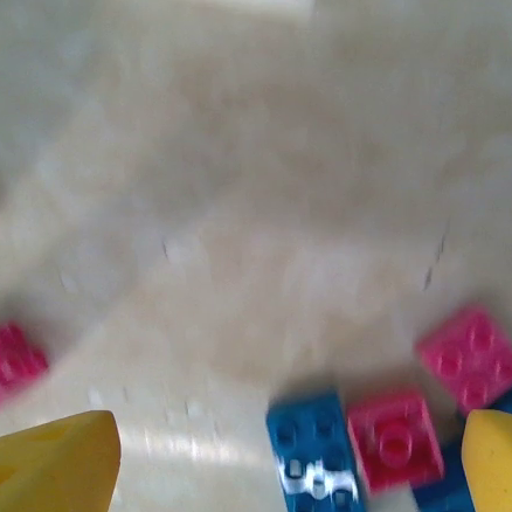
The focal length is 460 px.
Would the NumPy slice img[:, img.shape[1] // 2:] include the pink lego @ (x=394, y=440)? Yes
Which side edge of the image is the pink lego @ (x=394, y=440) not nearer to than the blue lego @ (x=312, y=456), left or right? Left
